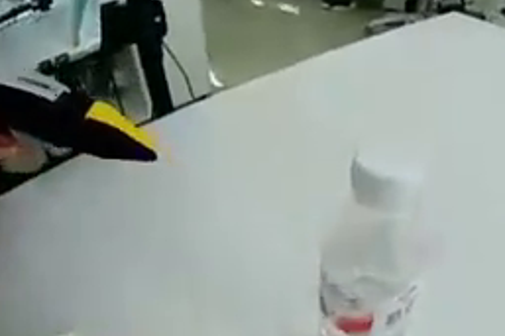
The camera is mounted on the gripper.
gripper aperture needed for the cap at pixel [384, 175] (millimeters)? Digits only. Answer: 30
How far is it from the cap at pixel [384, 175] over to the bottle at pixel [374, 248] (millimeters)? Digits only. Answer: 39
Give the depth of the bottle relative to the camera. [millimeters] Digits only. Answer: 186
